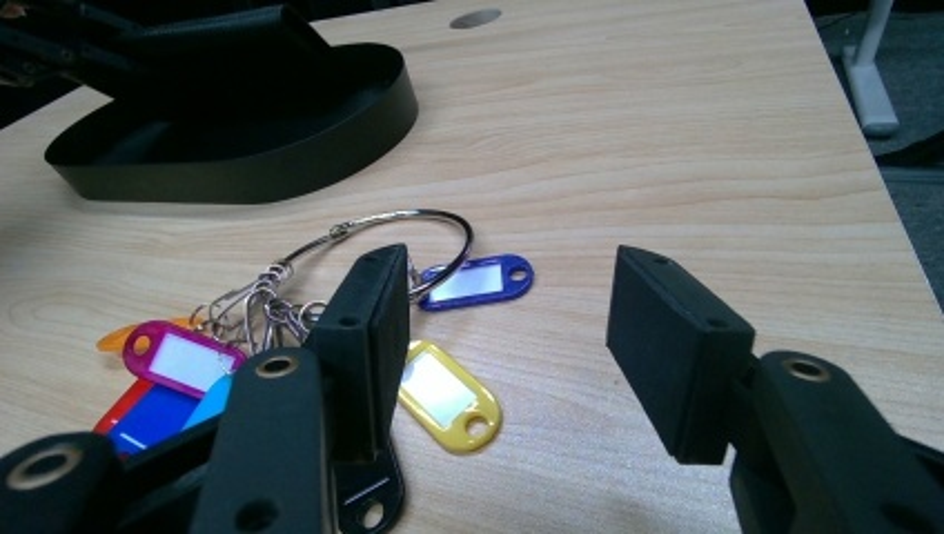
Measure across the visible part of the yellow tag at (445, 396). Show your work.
Actual span: about 2.1 cm
Edge pixels: (420, 422), (467, 374)
Span in pixels = sqrt((467 - 420)^2 + (422 - 374)^2) = 67 px
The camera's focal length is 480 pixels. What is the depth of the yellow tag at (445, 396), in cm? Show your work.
Depth = focal length * actual span / span in pixels = 480 * 2.1 / 67 = 15.0 cm
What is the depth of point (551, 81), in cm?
30.9
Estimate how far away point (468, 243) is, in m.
0.187
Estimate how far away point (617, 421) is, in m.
0.136
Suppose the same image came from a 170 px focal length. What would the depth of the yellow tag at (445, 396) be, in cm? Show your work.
Depth = focal length * actual span / span in pixels = 170 * 2.1 / 67 = 5.3 cm
